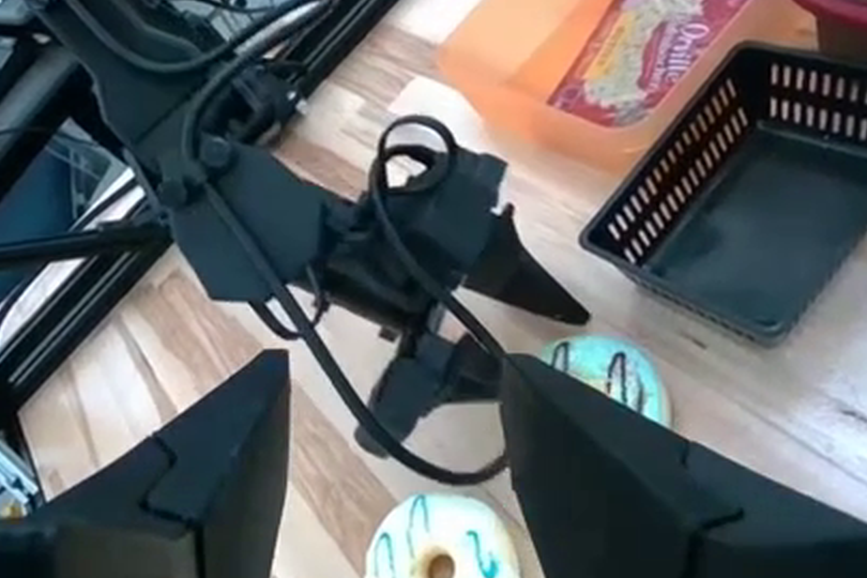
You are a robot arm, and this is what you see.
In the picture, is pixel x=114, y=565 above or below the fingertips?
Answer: below
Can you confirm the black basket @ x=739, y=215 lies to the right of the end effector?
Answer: yes
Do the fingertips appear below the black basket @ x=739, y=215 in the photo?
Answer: yes
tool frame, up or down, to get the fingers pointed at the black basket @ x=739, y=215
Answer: down
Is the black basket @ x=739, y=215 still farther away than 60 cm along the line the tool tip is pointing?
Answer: no
